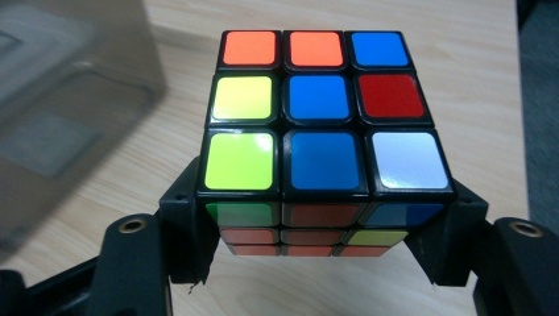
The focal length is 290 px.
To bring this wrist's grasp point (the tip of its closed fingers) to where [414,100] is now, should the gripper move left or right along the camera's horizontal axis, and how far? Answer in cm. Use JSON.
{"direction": "right", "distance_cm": 2.6}

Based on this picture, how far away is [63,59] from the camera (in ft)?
1.024

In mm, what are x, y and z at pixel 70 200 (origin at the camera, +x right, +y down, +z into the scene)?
(-149, 31, 204)

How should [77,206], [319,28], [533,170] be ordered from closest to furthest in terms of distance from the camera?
[77,206], [319,28], [533,170]

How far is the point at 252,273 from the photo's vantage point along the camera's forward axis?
0.169 meters

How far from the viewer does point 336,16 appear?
34.9 centimetres

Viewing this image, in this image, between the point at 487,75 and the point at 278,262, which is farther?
the point at 487,75

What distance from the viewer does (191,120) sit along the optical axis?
9.79 inches

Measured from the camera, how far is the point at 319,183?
6.4cm

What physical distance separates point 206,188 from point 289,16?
342mm

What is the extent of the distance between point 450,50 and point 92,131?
355 millimetres

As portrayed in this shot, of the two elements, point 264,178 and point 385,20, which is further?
point 385,20

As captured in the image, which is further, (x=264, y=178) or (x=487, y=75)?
(x=487, y=75)

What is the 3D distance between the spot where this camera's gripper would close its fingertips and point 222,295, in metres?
0.096

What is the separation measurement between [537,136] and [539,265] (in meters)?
1.304

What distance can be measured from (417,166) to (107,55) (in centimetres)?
35.2

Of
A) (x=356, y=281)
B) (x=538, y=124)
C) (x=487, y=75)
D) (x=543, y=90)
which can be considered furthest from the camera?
(x=543, y=90)

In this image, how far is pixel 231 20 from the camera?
0.352 m

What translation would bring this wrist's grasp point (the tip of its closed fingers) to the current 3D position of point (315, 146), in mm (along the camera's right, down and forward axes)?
(0, -9, -44)

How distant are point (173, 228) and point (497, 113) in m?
0.278

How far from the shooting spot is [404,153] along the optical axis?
67mm

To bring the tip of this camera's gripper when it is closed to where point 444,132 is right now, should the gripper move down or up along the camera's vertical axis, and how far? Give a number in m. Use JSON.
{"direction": "up", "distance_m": 0.027}

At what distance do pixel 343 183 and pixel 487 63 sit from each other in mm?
308

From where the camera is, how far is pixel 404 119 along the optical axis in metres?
0.070

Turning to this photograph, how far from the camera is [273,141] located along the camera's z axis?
0.229ft

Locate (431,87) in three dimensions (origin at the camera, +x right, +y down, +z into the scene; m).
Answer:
(0.141, -0.065, 0.264)

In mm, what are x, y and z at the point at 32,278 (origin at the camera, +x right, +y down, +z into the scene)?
(-149, 73, 172)
